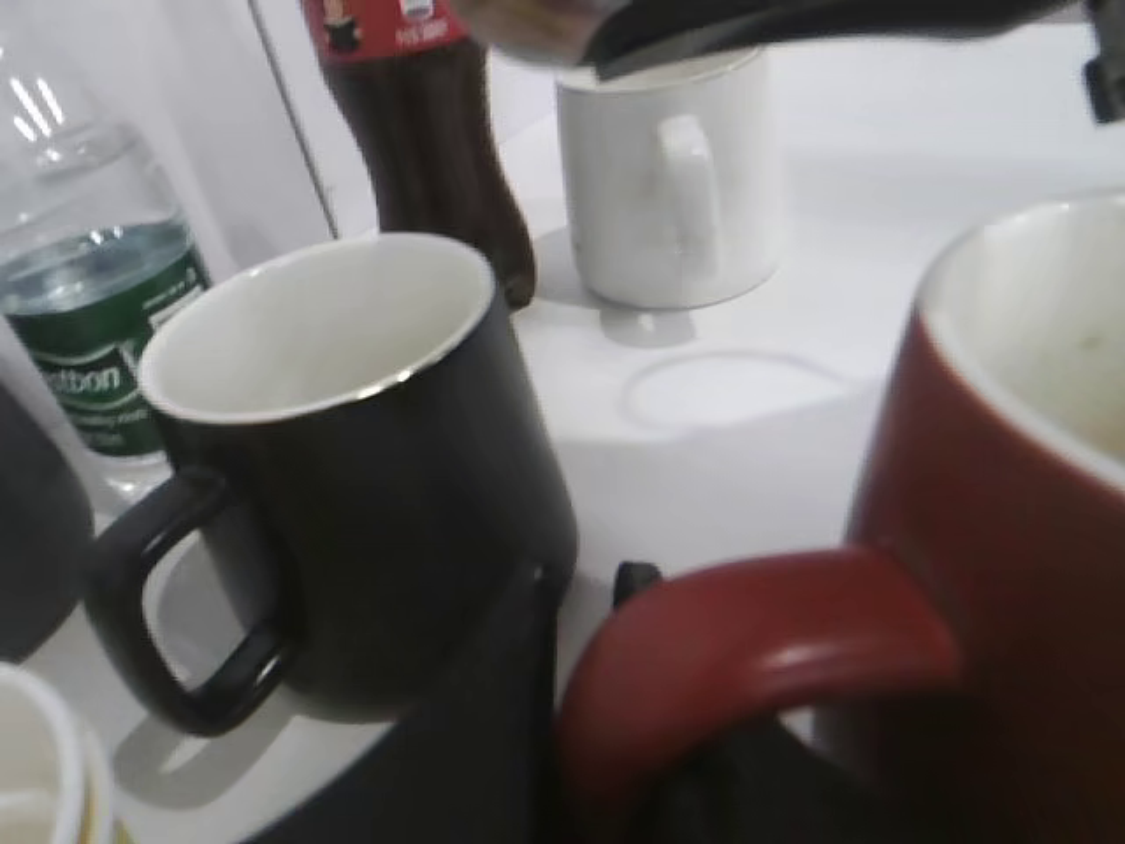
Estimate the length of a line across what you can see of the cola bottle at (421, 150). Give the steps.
Real size ≈ 4.9 cm
Endpoints: (367, 168), (491, 129)
Size in pixels = sqrt((491 - 367)^2 + (168 - 129)^2) = 130 px
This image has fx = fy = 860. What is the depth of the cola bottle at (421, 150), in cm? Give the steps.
Depth = focal length * real size / size in pixels = 860 * 4.9 / 130 = 32.4 cm
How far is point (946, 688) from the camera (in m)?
0.074
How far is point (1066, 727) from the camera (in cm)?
6.7
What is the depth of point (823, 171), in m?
0.424
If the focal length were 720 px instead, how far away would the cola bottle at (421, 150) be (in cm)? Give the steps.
Depth = focal length * real size / size in pixels = 720 * 4.9 / 130 = 27.1 cm
